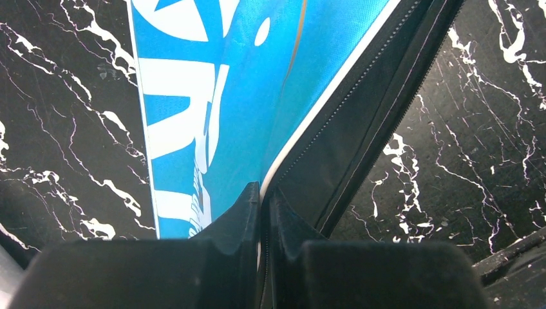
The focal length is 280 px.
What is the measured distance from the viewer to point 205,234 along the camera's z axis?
8.4 centimetres

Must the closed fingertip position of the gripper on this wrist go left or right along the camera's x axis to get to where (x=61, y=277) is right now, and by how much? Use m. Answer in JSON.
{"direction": "left", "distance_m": 0.021}

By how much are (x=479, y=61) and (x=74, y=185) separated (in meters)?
0.412

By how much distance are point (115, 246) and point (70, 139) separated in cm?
30.7

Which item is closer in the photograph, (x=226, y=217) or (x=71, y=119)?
(x=226, y=217)

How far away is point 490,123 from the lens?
0.840 feet

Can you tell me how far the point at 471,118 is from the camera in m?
0.255

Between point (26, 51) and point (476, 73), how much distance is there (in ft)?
1.342

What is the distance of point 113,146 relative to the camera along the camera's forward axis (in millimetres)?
280

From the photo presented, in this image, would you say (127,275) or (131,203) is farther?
(131,203)

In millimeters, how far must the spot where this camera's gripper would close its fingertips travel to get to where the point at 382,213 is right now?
189

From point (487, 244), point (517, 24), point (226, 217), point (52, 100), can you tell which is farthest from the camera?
point (487, 244)

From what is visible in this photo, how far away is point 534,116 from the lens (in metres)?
0.252

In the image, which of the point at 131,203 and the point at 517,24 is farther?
the point at 131,203

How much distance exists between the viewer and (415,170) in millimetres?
273

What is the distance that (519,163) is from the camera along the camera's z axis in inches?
10.47

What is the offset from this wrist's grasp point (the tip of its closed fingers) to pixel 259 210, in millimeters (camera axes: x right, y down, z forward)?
(-1, 4, -37)

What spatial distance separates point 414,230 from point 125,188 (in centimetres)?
31.0

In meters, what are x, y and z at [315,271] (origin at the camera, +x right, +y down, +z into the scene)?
(0.005, 0.013, 0.032)

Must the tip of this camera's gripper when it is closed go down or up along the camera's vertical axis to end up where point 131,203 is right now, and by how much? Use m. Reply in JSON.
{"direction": "down", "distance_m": 0.032}

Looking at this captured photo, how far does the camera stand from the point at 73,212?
30.6cm

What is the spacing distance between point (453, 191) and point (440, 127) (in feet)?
0.228

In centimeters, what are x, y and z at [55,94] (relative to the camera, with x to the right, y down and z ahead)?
(-20.5, -6.1, 26.7)

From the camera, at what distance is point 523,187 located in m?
0.273

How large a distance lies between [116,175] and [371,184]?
262 mm

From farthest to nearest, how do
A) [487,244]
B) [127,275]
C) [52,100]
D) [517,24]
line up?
[487,244]
[52,100]
[517,24]
[127,275]

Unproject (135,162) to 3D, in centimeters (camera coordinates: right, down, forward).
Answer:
(-13.5, 0.5, 28.4)
